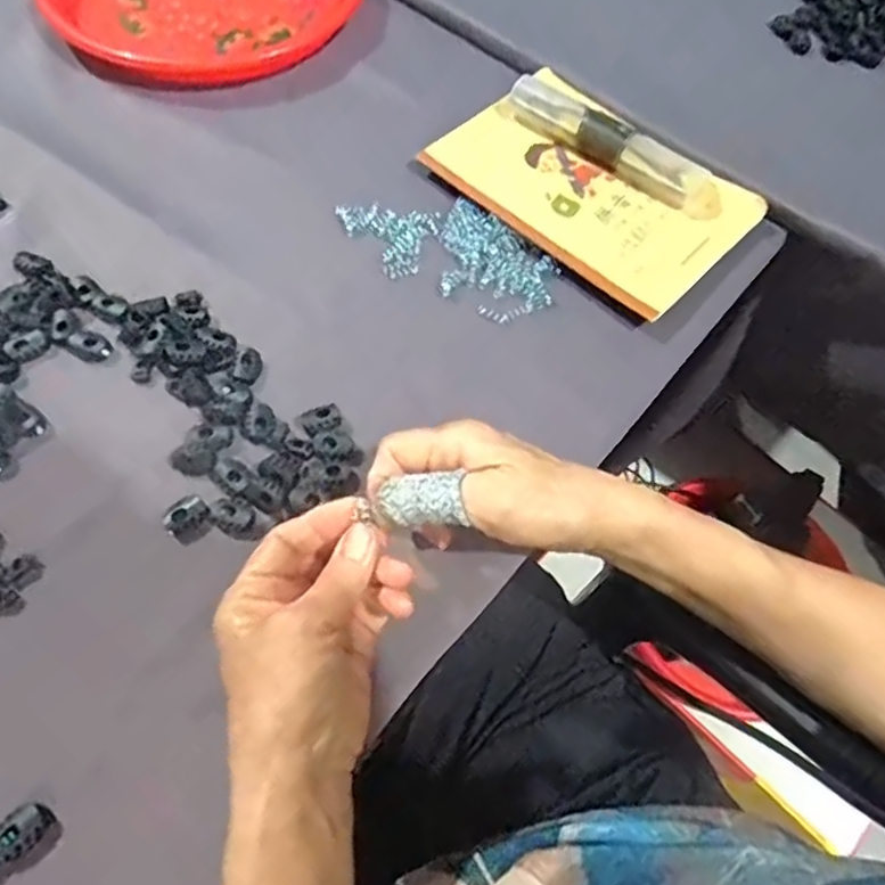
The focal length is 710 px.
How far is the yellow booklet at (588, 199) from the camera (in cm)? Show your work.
Edges: (481, 110), (715, 266)
Actual size: about 19.9 cm
Apparent size = sqrt((715 - 481)^2 + (266 - 110)^2) = 281 px
Distance = focal length * actual size / apparent size = 710 * 19.9 / 281 = 50.3 cm
